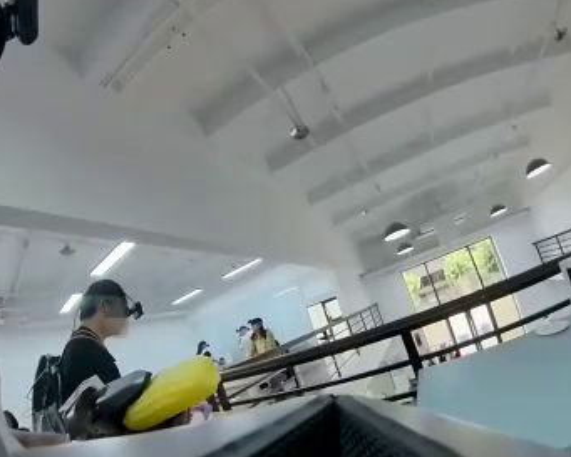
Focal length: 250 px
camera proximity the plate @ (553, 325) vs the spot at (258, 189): plate @ (553, 325)
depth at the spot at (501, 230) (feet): 18.2
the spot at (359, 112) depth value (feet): 11.5
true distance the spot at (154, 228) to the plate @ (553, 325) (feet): 8.2
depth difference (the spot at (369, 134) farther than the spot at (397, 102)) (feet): 2.2
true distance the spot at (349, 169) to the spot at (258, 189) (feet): 6.6
